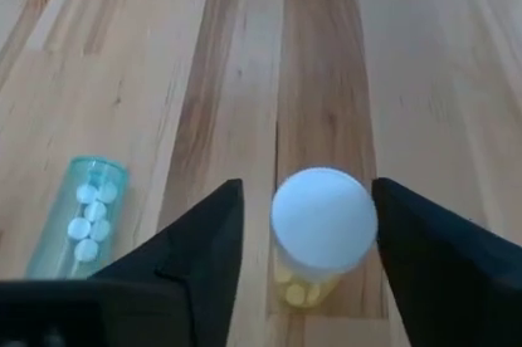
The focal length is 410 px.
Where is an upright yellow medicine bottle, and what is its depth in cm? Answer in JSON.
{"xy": [325, 228], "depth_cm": 9.6}
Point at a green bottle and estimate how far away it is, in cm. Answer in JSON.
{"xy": [89, 210], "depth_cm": 15.7}
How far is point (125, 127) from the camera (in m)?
0.18
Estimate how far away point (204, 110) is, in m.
0.19
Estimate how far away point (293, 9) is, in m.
0.23
